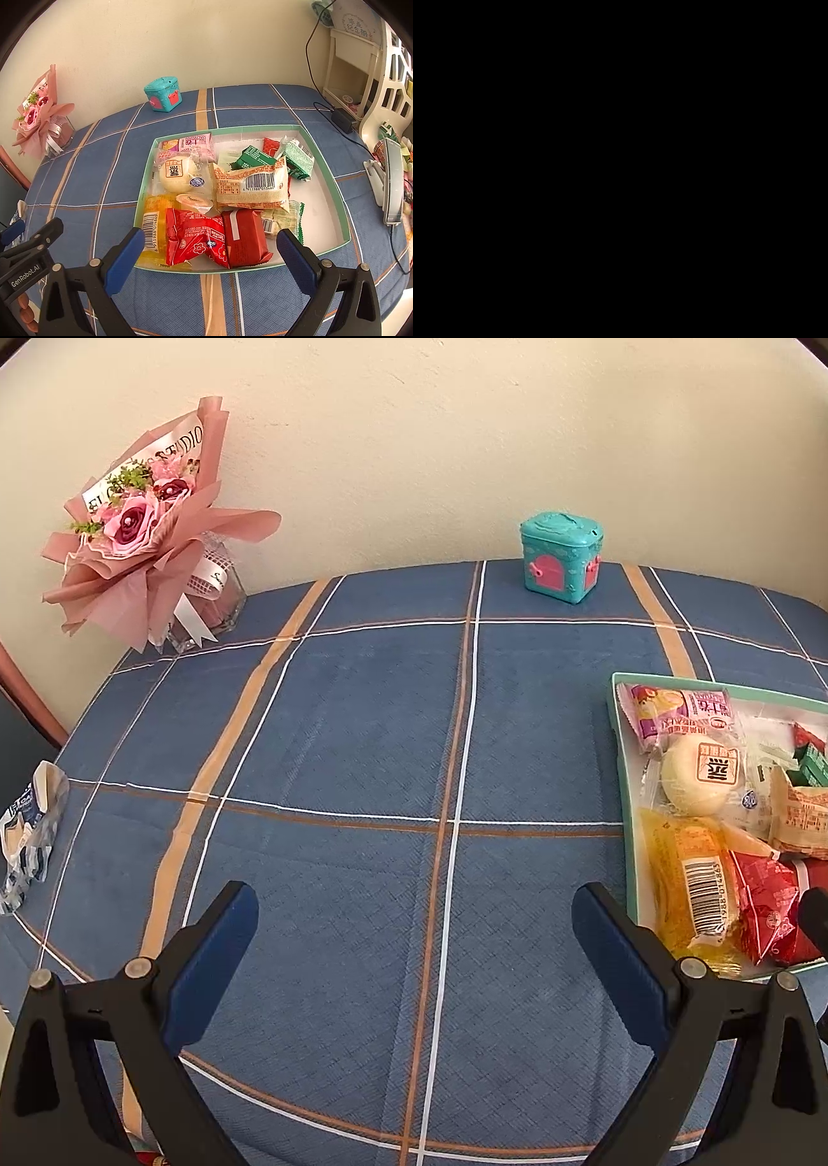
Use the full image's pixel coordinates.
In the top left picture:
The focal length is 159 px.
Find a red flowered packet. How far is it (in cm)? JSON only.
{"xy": [198, 237], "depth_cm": 15.2}
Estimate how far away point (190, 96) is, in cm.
43.3
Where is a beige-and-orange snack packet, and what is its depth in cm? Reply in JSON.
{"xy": [251, 184], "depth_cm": 16.2}
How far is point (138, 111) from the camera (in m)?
0.433
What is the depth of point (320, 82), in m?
0.413
